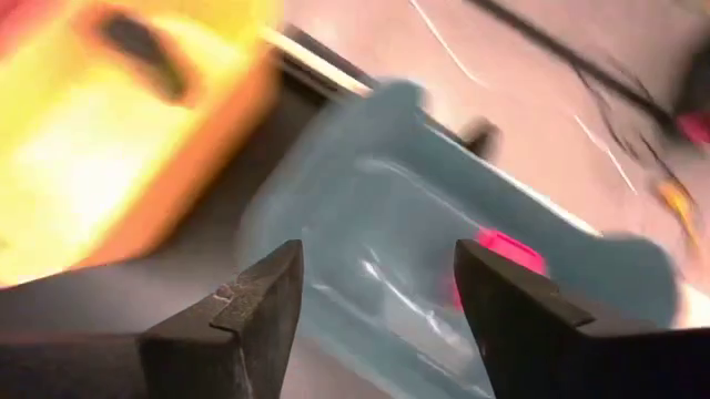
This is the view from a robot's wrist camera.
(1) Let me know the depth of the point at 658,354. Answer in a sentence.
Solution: The distance between the lens and the point at 658,354 is 44 millimetres.
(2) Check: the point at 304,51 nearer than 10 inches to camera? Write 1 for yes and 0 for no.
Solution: 0
